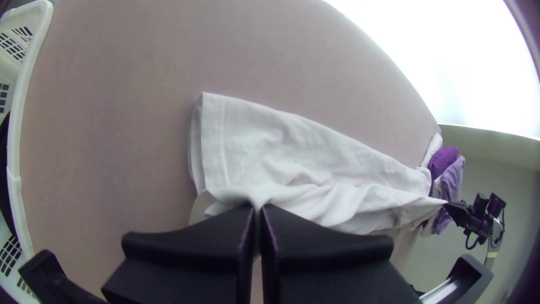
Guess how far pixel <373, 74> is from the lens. About 0.291 m from the camera.
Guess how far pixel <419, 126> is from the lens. About 0.422 m from the camera.
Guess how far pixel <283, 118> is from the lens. About 0.200 m from the camera.
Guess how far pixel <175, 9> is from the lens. About 0.153 m from the camera.
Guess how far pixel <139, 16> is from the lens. About 0.139 m from the camera.
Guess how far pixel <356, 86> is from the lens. About 0.273 m from the camera.
